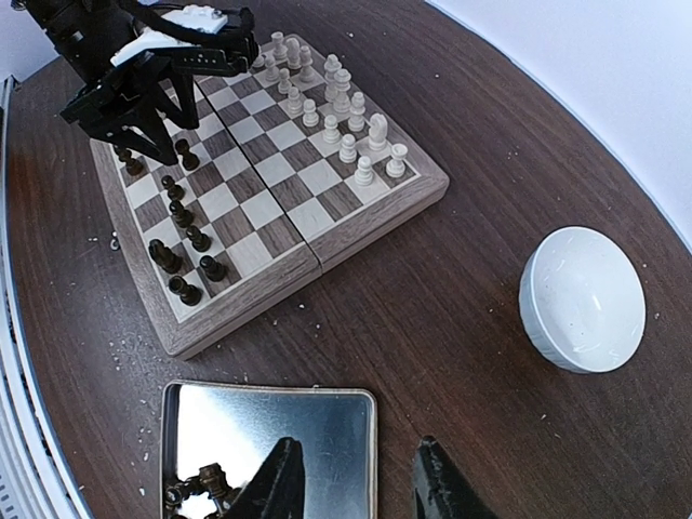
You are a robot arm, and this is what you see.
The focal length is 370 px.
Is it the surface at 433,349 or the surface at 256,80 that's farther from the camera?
the surface at 256,80

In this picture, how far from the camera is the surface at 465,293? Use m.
approx. 0.308 meters

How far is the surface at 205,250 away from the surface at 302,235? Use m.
approx. 0.082 meters

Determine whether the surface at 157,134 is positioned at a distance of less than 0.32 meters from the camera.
yes

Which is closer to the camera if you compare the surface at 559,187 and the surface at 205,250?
the surface at 205,250

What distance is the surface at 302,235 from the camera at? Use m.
approx. 0.296 meters

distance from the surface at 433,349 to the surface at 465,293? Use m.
approx. 0.058 meters

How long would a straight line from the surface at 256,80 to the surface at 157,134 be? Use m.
approx. 0.177 meters

